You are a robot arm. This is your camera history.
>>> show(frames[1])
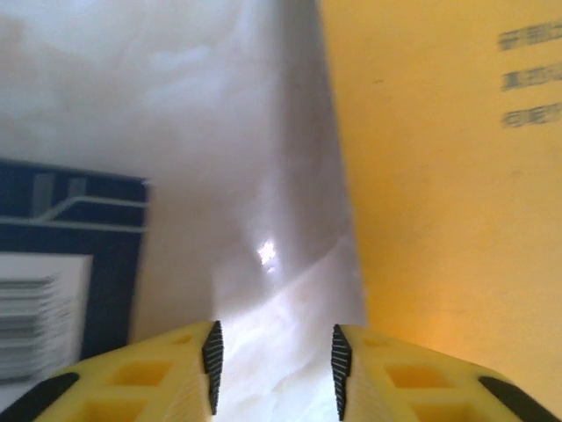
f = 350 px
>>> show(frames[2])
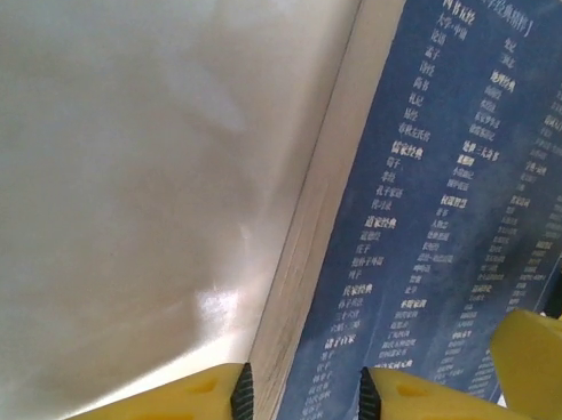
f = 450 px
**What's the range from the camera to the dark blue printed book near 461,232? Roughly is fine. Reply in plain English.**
About 5 in.

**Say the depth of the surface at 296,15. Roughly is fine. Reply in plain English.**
Depth: 3 in.

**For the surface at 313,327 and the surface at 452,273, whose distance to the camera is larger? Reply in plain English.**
The surface at 452,273 is the more distant one.

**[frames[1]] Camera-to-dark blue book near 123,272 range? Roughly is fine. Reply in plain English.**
The camera is 3 in from the dark blue book near 123,272.

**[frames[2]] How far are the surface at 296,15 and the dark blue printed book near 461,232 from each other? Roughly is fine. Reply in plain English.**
Somewhere around 3 in.

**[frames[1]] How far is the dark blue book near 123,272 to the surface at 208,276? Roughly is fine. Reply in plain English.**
They're about 1 in apart.

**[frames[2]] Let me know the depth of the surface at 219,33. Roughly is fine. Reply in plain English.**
The depth is 3 in.

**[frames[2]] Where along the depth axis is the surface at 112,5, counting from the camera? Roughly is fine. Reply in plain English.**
The depth is 3 in.

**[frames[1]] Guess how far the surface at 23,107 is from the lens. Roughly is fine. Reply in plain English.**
That's 3 in.

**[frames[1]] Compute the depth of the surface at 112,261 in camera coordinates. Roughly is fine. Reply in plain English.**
Its depth is about 3 in.

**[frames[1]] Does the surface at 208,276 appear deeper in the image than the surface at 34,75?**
yep

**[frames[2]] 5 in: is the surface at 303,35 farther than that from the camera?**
nope

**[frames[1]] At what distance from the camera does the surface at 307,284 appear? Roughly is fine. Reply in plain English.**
4 in from the camera.

